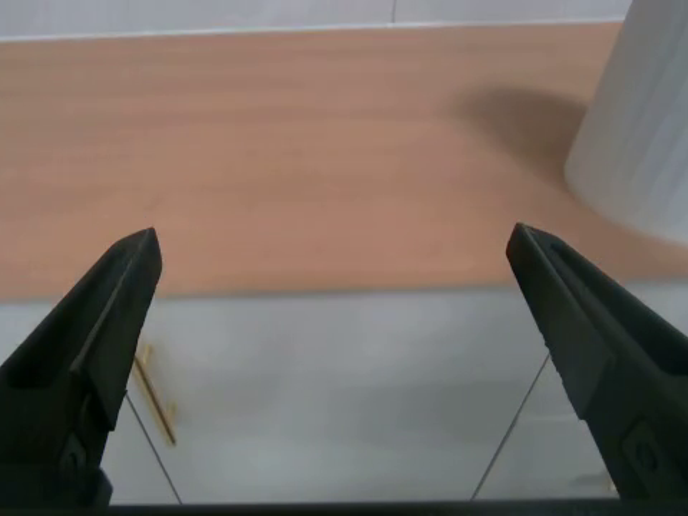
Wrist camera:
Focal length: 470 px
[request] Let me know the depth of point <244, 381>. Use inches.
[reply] 15.2 inches
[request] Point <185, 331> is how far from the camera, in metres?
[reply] 0.326 metres
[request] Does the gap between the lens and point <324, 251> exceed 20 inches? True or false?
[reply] false
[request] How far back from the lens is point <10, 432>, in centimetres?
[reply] 6.4 centimetres
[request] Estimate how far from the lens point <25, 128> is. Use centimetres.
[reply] 45.1 centimetres
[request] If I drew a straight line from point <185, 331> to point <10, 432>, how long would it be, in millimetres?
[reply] 271 millimetres
